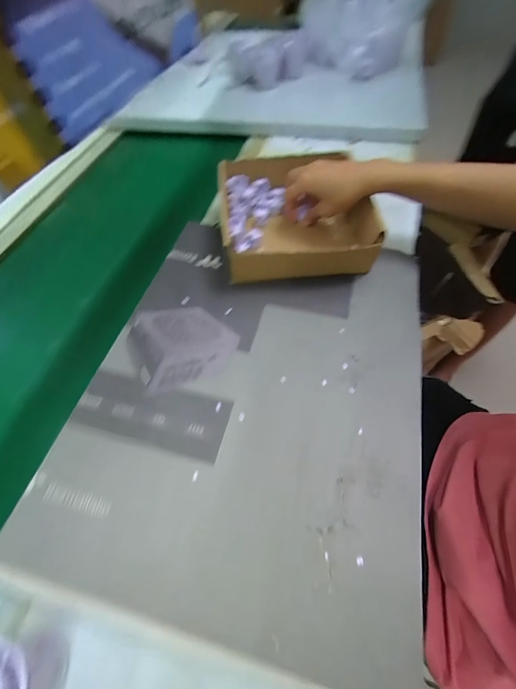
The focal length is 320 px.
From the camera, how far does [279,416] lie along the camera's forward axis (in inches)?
13.80

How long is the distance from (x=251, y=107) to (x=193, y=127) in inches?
8.29

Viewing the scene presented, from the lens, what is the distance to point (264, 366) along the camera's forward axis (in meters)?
0.375

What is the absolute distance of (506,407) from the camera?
2.553ft

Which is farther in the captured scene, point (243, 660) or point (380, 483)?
point (380, 483)

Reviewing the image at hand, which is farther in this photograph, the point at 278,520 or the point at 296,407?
the point at 296,407

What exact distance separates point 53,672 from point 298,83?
1091 millimetres

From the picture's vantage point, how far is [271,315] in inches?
16.14

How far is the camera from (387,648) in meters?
0.238

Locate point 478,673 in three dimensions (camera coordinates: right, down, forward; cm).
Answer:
(20.7, 30.9, 29.6)

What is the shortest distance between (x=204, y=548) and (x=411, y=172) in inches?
18.58

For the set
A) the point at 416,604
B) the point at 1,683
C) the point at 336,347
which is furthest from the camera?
the point at 336,347

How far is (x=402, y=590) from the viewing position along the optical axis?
0.843 ft

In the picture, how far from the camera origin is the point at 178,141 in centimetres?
72.4

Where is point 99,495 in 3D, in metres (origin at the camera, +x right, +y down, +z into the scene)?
(-0.153, 0.146, 0.305)

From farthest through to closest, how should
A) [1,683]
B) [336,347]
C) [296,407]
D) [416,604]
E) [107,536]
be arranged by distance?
[336,347]
[296,407]
[107,536]
[416,604]
[1,683]

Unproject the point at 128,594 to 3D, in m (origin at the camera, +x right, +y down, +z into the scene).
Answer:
(-0.108, 0.208, 0.262)

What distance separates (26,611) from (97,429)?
15.2 cm

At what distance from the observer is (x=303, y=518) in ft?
0.989

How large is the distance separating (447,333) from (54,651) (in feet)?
2.939

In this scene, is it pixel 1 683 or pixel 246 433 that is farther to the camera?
pixel 246 433

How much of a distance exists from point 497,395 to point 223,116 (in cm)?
100.3

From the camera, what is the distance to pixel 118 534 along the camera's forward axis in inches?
11.34
